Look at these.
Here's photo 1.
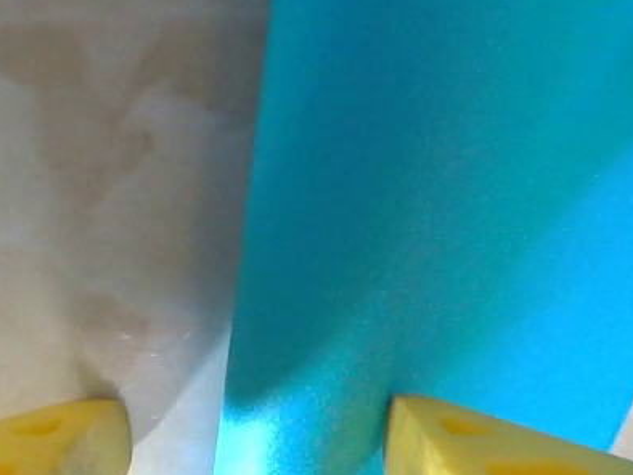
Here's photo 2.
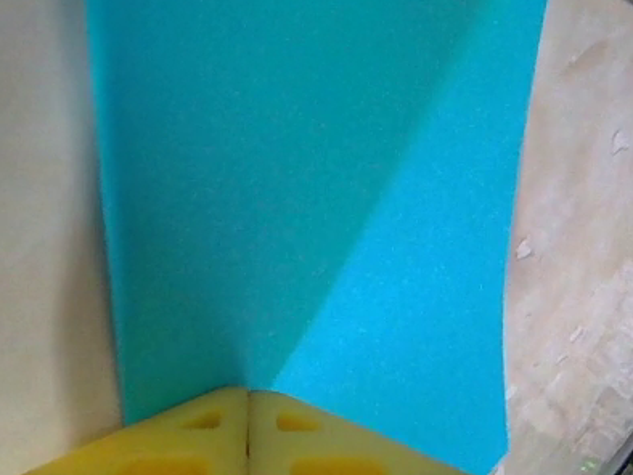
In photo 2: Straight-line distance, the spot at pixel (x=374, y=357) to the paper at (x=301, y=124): 2 inches.
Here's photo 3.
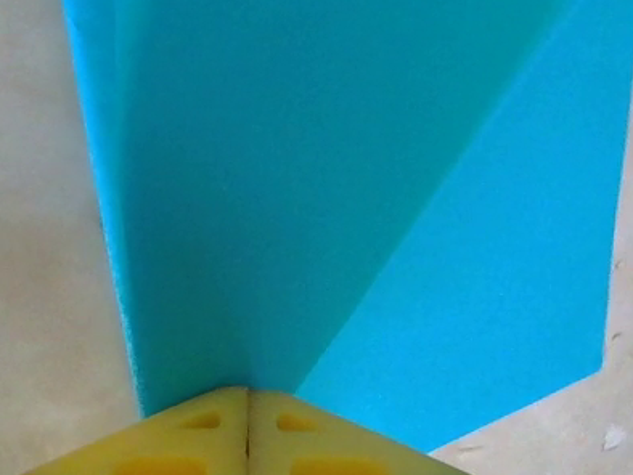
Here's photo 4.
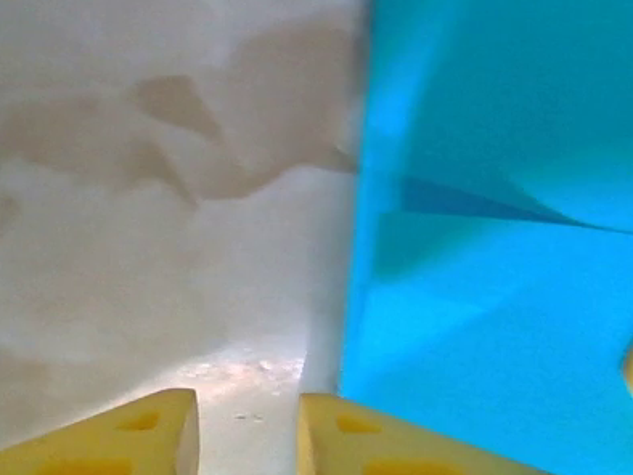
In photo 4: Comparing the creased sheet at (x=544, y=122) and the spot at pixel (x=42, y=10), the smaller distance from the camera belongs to the spot at pixel (x=42, y=10).
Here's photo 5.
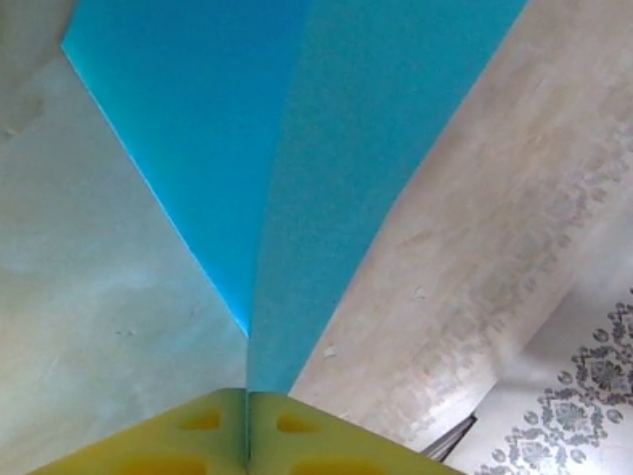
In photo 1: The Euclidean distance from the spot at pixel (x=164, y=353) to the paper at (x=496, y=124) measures 2 inches.
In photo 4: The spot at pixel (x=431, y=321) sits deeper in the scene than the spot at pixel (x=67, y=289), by 1 inch.
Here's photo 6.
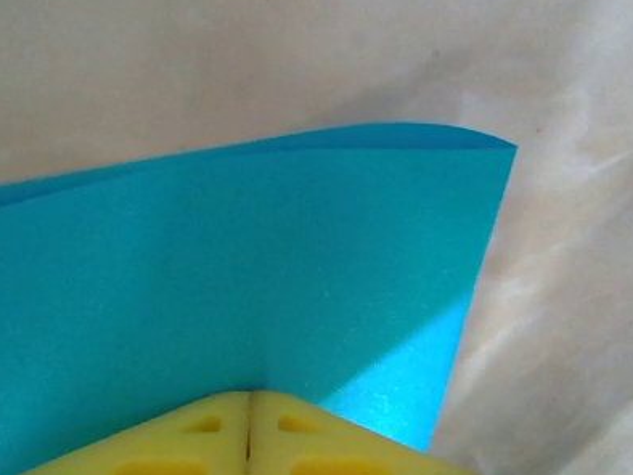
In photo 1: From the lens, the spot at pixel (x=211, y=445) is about 4 inches away.
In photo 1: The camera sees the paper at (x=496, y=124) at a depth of 3 inches.
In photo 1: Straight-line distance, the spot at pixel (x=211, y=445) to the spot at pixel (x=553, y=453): 2 inches.
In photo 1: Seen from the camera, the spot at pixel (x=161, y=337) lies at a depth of 3 inches.
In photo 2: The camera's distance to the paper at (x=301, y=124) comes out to 3 inches.
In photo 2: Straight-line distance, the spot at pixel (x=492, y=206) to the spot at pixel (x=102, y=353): 3 inches.
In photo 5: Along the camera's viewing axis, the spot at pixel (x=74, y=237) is 4 inches out.
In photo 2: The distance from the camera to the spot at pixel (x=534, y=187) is 6 inches.
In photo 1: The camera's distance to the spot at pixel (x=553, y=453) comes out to 3 inches.
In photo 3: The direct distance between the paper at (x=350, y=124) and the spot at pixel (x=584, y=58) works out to 2 inches.
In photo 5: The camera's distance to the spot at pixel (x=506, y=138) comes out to 8 inches.
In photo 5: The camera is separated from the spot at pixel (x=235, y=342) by 6 inches.
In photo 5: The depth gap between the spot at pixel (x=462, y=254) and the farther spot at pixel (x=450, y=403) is 10 inches.
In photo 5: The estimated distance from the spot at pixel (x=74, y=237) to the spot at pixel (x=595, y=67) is 8 inches.
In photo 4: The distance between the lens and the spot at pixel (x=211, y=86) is 4 inches.
